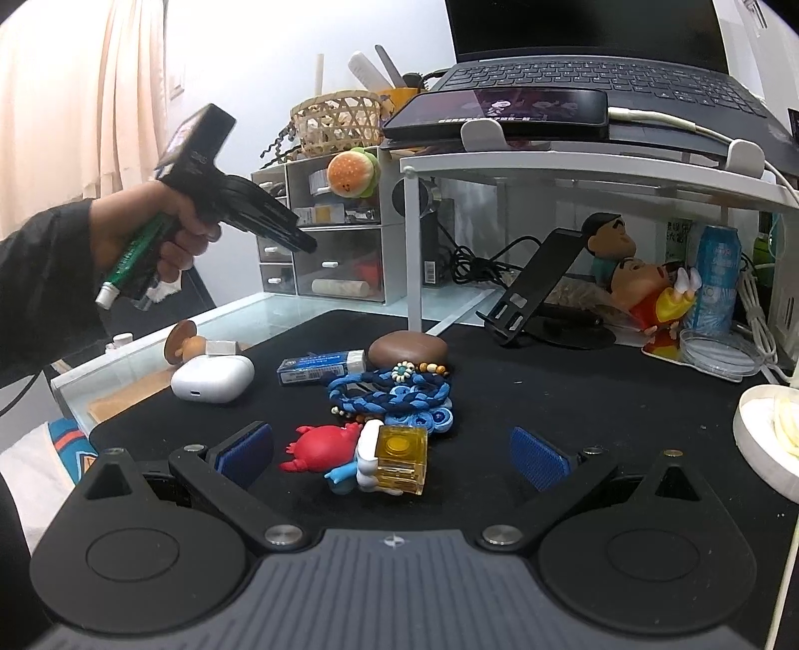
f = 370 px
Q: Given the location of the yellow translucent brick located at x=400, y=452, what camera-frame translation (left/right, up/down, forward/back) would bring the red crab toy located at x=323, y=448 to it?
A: 3.2 cm right; 0.1 cm down; 0.2 cm back
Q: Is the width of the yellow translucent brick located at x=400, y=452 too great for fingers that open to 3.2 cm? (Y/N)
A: N
